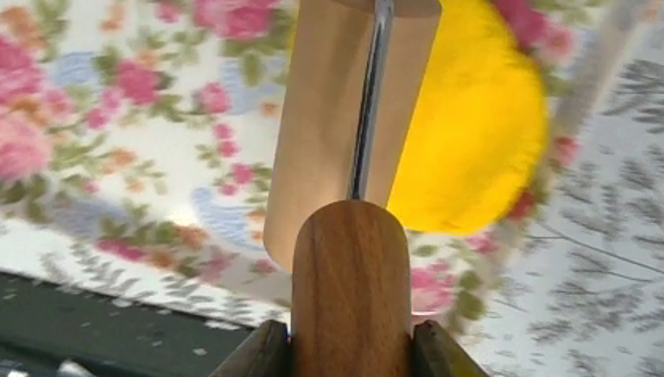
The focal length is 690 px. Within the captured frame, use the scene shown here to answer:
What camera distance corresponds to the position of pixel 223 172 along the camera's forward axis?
27.7 centimetres

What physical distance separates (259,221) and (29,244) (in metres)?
0.112

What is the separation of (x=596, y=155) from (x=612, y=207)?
0.024 meters

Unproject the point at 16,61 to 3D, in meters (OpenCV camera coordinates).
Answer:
(-0.119, -0.048, 0.268)

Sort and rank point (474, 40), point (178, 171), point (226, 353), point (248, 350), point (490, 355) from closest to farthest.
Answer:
point (248, 350), point (474, 40), point (178, 171), point (490, 355), point (226, 353)

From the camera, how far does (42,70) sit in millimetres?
268

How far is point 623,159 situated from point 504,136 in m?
0.054

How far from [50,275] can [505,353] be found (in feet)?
0.701

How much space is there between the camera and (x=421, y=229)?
26.1cm

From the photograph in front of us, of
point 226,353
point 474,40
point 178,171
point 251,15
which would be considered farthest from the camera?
point 226,353

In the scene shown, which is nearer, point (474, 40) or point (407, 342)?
point (407, 342)

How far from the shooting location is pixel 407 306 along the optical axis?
13.7 centimetres

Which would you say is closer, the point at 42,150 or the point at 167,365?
the point at 42,150

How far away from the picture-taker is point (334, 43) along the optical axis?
0.626ft

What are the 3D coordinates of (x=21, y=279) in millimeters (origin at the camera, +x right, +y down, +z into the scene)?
(-146, 43, 325)

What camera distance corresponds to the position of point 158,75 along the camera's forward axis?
26.2 centimetres

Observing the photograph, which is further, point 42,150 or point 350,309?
point 42,150

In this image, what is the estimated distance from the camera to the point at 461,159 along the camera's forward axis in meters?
0.242

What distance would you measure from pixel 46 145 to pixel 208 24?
9.0cm

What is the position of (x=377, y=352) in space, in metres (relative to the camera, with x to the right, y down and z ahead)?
(0.008, 0.029, 0.121)

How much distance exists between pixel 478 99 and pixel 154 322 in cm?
18.7

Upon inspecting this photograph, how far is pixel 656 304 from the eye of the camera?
0.922 ft

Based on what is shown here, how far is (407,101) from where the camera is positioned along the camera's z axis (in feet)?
0.659
